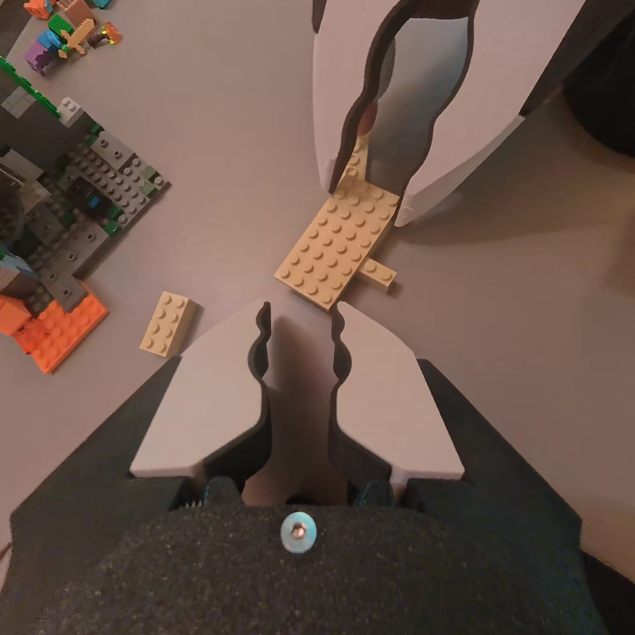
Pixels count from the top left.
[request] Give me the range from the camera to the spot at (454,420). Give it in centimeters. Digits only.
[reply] 7.5
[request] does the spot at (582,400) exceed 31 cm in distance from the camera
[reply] nope
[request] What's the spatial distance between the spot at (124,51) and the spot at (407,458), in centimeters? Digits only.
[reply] 32.5
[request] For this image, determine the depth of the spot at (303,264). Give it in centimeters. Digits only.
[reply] 14.4
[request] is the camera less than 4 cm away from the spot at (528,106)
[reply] nope
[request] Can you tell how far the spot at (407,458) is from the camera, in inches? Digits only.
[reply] 2.6
